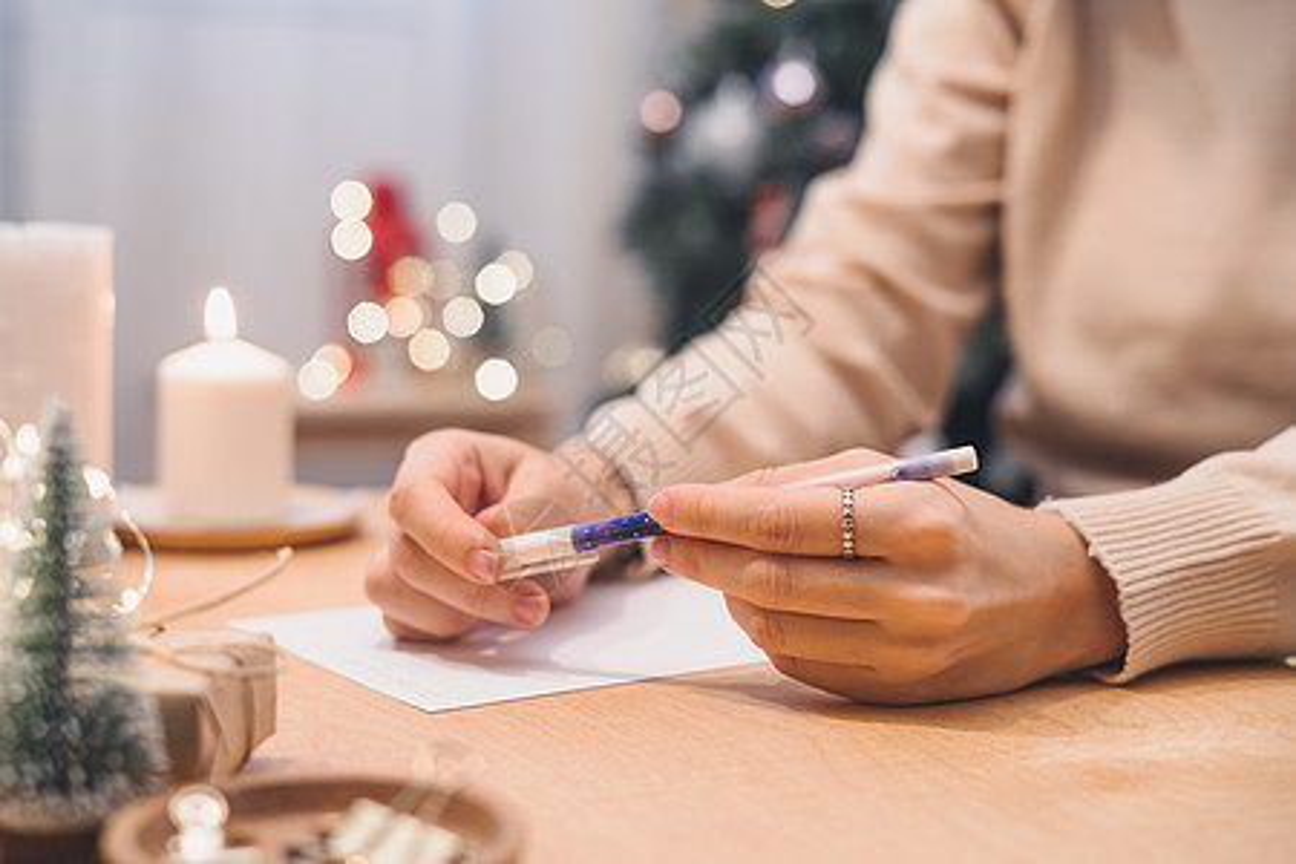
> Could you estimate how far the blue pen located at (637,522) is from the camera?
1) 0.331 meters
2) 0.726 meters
2)
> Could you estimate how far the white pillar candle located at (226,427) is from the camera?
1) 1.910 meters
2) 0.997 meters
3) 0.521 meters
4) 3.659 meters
2)
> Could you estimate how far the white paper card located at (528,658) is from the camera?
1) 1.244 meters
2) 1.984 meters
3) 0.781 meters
3)
